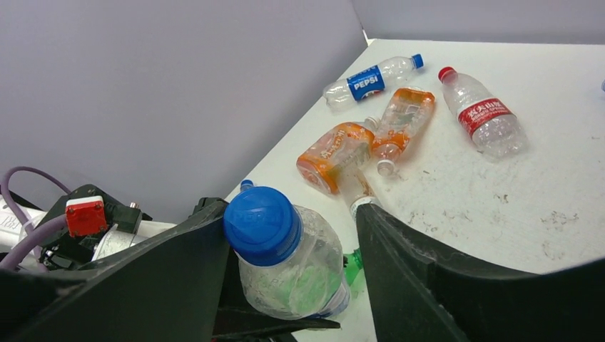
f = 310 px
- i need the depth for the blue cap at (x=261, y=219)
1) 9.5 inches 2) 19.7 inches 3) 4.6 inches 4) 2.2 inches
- 3
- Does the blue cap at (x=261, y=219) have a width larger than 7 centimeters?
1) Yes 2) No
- 2
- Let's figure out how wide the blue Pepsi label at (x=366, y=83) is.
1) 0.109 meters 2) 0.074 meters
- 2
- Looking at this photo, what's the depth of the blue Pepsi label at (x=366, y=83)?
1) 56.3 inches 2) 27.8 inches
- 2
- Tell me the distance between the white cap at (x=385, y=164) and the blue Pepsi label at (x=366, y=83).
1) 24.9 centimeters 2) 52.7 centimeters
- 1
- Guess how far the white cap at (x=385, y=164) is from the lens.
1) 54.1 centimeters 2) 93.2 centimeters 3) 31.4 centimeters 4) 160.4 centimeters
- 1
